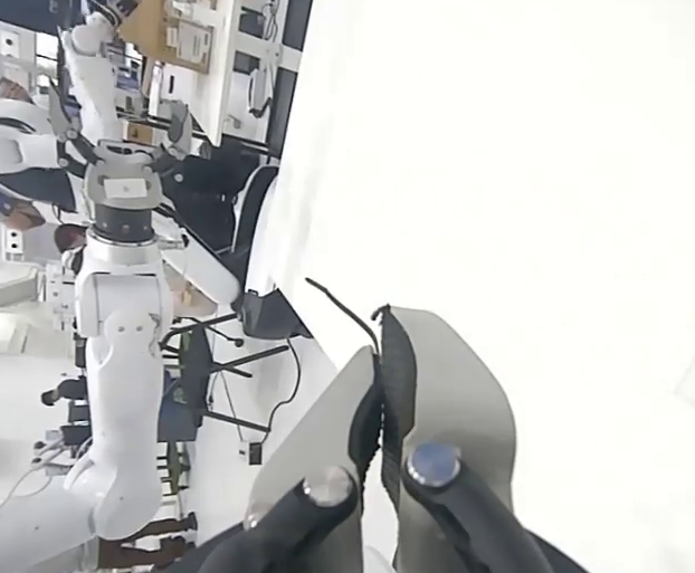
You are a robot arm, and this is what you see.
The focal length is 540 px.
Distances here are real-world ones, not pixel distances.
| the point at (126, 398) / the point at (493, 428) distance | 63 centimetres |
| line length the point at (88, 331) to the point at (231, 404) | 318 centimetres |
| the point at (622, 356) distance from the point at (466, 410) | 19 centimetres |
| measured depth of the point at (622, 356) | 24 centimetres |
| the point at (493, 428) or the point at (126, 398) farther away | The point at (126, 398) |
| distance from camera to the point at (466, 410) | 9 centimetres |
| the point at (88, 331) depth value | 60 centimetres |
